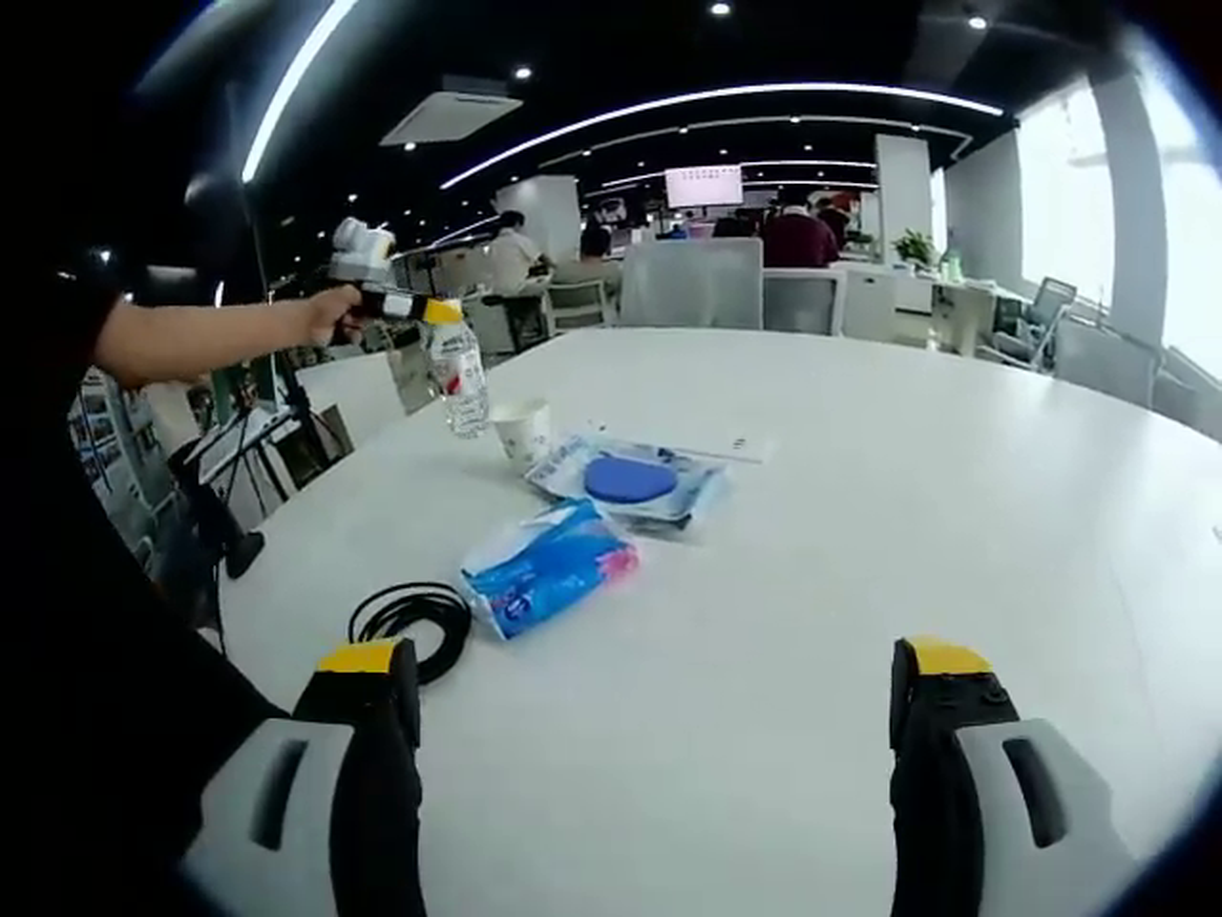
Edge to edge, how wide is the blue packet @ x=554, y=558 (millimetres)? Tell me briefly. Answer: The breadth of the blue packet @ x=554, y=558 is about 80 mm.
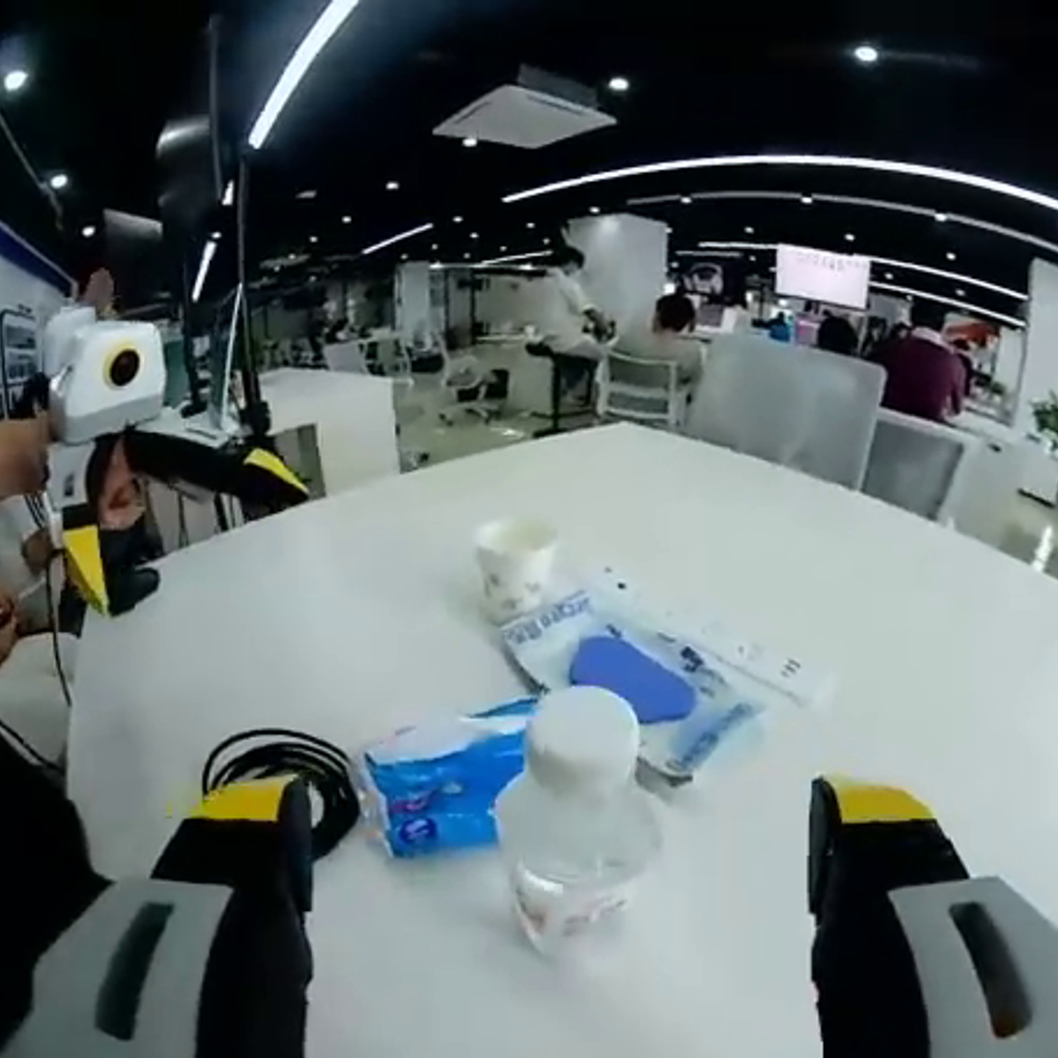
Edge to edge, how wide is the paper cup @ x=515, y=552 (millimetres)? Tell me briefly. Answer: The breadth of the paper cup @ x=515, y=552 is about 63 mm.
